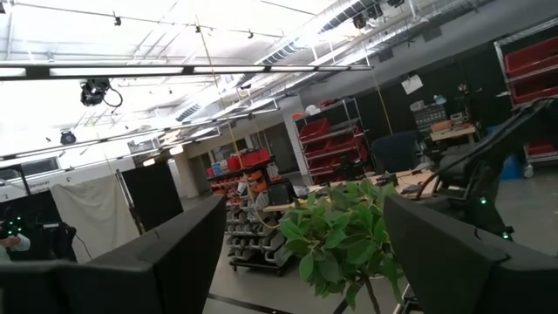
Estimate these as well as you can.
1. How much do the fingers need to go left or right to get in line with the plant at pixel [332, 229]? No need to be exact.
Right by 2 inches.
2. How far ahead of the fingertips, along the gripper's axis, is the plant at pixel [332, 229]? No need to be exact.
9 inches.
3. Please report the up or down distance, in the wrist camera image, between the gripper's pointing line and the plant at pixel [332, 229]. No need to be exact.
Down by 6 inches.
